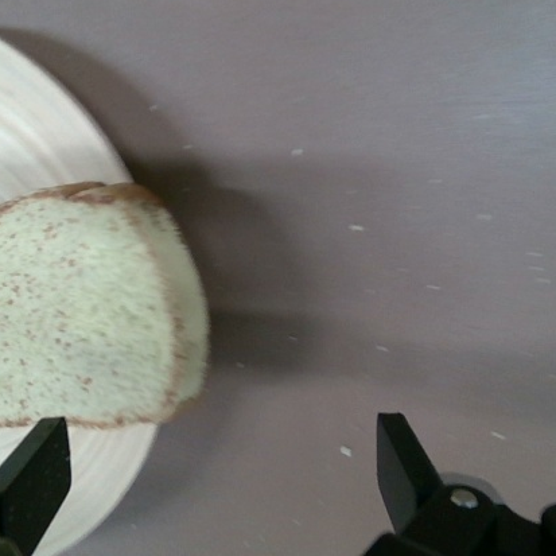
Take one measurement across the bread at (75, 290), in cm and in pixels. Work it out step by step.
True size: about 10.7 cm
Endpoints: (55, 187), (103, 427)
Size in pixels = sqrt((103 - 55)^2 + (427 - 187)^2) = 245 px
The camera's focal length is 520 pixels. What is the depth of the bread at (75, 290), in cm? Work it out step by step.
Depth = focal length * true size / size in pixels = 520 * 10.7 / 245 = 22.7 cm
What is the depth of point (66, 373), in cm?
23.3
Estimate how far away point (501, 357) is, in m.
0.243
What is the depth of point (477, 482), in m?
0.256
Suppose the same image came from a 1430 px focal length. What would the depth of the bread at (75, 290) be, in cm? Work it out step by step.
Depth = focal length * true size / size in pixels = 1430 * 10.7 / 245 = 62.5 cm
